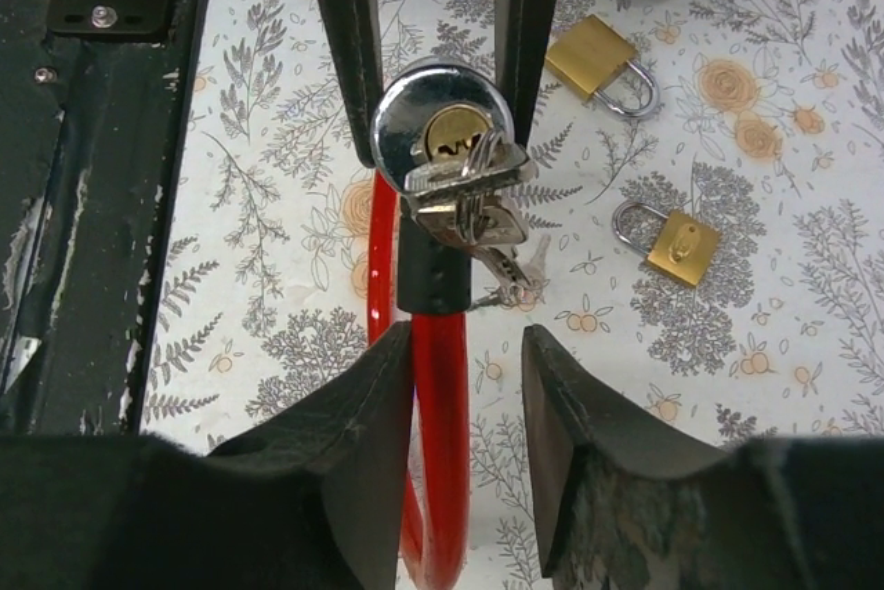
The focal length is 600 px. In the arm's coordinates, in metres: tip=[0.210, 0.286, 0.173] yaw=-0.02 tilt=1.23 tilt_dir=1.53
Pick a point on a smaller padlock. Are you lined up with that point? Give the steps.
Smaller padlock: pixel (680, 254)
Going straight down, the gripper lands at: (469, 338)
Error right in the picture ≈ 0.124 m
Error up in the picture ≈ 0.085 m
Picture right, in the arm's axes = (cos(yaw), sin(yaw)) = (cos(-0.02), sin(-0.02)) = (1.000, -0.020)
Picture up, in the arm's axes = (-sin(yaw), cos(yaw)) = (0.020, 1.000)
Move = error right × picture right + error up × picture up = 0.124 × (1.000, -0.020) + 0.085 × (0.020, 1.000) = (0.126, 0.083) m
Target = tip + move = (0.210, 0.286) + (0.126, 0.083) = (0.336, 0.369) m
Length of the move = √(0.126² + 0.083²) = 0.151 m
Lined up (within 0.02 m)? 0.151 ≥ 0.02, so no
